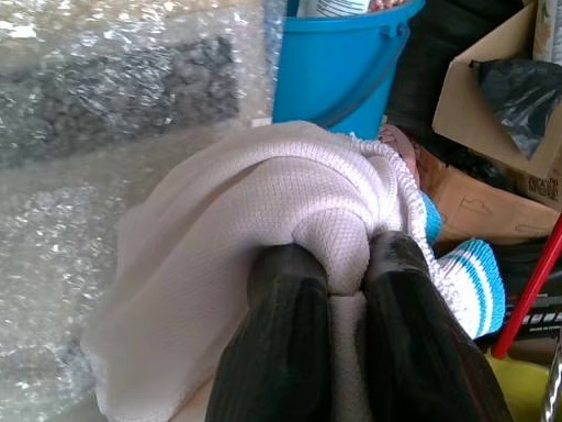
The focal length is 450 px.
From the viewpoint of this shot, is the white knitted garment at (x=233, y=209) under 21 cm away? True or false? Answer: True.
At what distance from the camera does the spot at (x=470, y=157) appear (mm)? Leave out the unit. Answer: 838
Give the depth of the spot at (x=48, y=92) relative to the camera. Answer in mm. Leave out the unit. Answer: 235
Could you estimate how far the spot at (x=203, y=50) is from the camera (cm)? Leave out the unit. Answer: 25.6
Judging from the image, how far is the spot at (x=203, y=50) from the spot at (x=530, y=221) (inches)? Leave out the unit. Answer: 30.7
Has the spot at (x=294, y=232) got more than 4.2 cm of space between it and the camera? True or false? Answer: True.
